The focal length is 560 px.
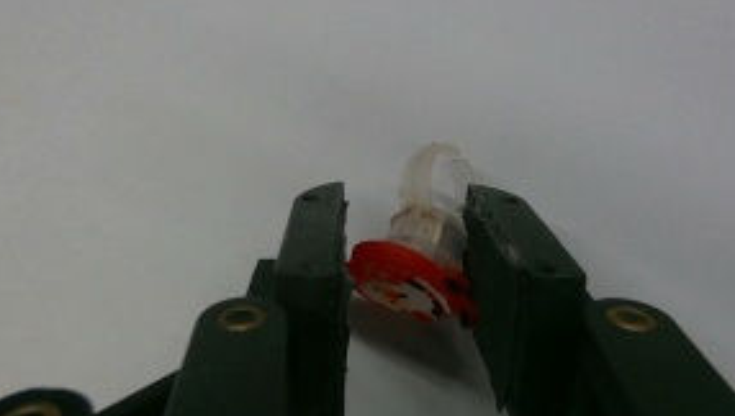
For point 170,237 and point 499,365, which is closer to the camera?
point 499,365

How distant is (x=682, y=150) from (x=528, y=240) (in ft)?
0.22

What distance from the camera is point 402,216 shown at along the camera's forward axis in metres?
0.09

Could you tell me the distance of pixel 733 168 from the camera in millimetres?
121

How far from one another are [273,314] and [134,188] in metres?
0.07

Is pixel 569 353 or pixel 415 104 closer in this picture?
pixel 569 353

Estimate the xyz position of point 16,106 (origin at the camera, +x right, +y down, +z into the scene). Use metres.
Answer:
(-0.089, -0.026, 0.139)

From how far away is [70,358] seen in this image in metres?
0.11

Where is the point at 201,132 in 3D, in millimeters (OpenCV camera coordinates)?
(-40, -18, 133)

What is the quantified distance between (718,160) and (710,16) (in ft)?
0.14

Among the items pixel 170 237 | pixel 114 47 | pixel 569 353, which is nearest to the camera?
pixel 569 353

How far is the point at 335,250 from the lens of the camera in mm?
77

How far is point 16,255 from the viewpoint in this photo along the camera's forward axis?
122 millimetres

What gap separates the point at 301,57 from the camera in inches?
5.52

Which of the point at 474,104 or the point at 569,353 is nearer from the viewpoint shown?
the point at 569,353

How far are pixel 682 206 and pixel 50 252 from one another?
5.38 inches

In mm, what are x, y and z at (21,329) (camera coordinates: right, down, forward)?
(-72, 25, 115)

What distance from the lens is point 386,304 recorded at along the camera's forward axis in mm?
92

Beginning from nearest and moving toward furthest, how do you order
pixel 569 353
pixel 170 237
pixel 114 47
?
pixel 569 353
pixel 170 237
pixel 114 47

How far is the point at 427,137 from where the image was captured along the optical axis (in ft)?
0.42

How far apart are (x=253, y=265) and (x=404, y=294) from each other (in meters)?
0.04

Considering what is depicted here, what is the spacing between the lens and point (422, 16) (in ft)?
0.47

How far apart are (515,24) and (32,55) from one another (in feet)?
0.42
